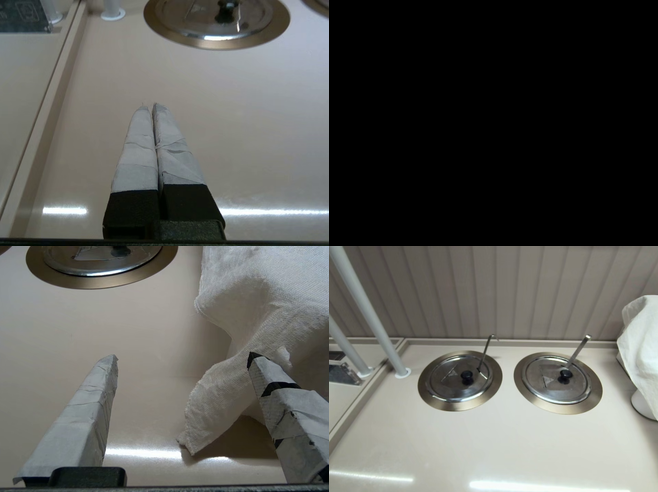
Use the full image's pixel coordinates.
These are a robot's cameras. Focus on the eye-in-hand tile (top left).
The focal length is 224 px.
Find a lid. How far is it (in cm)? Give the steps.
Location: (196, 16)
Opposite edges: (159, 20), (271, 20)
Size in the image = 271 - 159 = 112 px
Actual size: about 22.3 cm
Depth = focal length * actual size / size in the image = 224 * 22.3 / 112 = 44.6 cm
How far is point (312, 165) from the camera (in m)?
0.25
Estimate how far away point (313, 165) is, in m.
0.25
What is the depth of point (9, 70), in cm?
40.5
